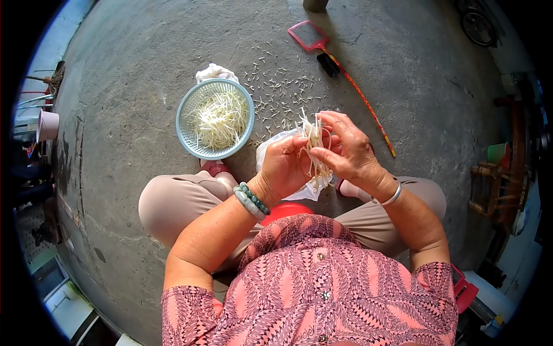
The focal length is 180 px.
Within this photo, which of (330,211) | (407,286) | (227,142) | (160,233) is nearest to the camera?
(407,286)

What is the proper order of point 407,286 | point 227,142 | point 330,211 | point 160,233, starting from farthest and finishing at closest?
1. point 330,211
2. point 227,142
3. point 160,233
4. point 407,286

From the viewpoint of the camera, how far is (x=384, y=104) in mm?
686

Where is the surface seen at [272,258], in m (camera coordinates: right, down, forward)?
(-0.014, 0.132, 0.238)

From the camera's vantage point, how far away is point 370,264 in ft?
0.71

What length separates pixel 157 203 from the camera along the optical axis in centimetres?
23.4

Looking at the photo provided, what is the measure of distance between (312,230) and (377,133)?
1.925 ft

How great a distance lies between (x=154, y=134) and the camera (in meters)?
0.66

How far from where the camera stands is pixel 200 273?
20.8cm

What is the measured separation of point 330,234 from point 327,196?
1.241 ft

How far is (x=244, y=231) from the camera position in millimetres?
265

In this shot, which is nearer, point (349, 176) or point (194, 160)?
point (349, 176)

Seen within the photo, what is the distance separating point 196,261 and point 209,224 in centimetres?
6.4

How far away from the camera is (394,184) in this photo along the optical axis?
24.2 centimetres

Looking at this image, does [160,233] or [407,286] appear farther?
[160,233]

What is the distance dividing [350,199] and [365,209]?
1.023ft

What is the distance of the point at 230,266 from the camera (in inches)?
12.74

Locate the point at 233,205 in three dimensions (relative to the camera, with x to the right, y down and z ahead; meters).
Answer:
(-0.074, 0.054, 0.258)

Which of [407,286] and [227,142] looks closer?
[407,286]

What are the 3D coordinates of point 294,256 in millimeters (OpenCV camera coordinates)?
(19, 131, 242)

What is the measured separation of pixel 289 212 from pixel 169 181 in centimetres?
47.5

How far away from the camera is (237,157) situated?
680mm

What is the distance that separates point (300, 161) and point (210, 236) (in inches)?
7.44
